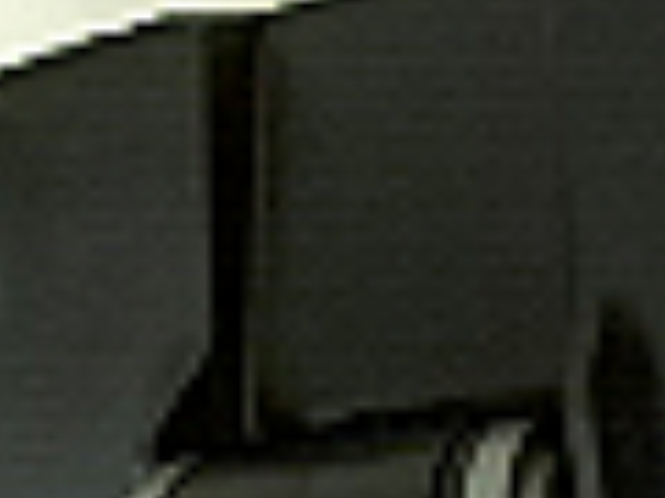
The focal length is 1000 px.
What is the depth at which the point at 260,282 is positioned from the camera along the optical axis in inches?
21.18

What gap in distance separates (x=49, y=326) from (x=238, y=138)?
14.1 cm

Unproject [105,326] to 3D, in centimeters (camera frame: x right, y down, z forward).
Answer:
(-11.3, 4.0, 54.8)

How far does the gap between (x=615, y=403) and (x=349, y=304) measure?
16.3cm

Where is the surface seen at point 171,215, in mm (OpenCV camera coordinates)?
(-79, -17, 538)

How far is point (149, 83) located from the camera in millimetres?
562

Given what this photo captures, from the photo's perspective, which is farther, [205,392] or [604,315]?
[205,392]

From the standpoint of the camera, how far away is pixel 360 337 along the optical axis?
504 millimetres

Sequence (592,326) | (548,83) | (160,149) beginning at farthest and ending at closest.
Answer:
(160,149)
(548,83)
(592,326)

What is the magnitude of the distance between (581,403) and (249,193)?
0.798 ft

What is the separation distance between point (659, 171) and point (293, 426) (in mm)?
226

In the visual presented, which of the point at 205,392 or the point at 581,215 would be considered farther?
the point at 205,392

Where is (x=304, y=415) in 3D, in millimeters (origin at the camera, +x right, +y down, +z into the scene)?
(-12, 83, 511)

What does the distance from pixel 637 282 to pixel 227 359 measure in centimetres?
21.5

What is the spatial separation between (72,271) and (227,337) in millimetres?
102

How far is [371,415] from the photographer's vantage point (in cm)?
48.7

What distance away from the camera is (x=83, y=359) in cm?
55.2

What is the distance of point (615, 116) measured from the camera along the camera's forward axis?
1.365 feet

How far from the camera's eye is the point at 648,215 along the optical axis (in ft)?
1.32

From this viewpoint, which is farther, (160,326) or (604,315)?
(160,326)

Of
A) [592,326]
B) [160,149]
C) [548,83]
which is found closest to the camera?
[592,326]

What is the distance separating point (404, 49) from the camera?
53.4 centimetres

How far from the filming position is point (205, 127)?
1.775 feet
